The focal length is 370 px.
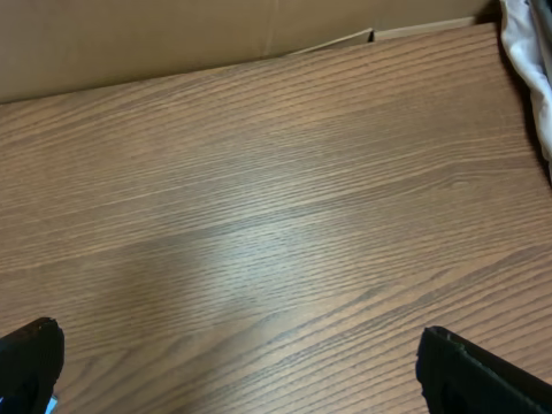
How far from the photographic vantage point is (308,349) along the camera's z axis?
0.346 meters

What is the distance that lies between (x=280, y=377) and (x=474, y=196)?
27.0cm

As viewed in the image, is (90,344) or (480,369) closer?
(480,369)

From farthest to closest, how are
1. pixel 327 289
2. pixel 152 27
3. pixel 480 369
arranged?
pixel 327 289, pixel 152 27, pixel 480 369

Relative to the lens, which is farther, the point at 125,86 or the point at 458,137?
the point at 458,137

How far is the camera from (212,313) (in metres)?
0.338

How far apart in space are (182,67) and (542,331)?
1.468 feet

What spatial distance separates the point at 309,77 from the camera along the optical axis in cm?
40.4

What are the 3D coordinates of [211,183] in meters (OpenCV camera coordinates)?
(-0.064, -0.023, 0.363)

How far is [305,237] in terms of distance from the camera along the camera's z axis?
0.367m

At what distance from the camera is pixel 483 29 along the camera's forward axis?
1.483 ft

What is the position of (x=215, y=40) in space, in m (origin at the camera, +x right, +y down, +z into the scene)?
(-0.059, -0.162, 0.361)

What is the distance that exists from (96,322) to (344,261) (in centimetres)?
23.6

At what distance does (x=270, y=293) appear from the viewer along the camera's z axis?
35.0 cm

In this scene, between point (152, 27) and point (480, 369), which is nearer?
point (480, 369)

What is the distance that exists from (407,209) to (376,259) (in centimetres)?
6.2

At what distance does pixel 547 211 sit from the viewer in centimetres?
41.5

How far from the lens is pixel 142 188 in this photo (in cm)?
35.1

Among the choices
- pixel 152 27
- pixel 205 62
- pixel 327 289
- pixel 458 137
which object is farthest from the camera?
pixel 458 137

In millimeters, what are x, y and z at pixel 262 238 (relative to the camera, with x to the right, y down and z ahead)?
(-13, 30, 360)

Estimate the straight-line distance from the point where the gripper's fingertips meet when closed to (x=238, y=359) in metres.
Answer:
0.261

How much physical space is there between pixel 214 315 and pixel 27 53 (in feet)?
0.913

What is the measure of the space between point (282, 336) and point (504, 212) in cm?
26.4

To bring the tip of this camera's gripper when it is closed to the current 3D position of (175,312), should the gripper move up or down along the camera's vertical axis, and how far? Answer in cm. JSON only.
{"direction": "down", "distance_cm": 6.2}

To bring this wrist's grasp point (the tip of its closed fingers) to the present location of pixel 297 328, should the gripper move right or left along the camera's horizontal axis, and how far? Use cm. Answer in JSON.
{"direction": "right", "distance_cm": 2.8}

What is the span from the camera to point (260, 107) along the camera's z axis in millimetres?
388

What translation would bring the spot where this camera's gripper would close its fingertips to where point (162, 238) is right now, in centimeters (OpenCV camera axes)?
(-9.8, -0.4, 25.0)
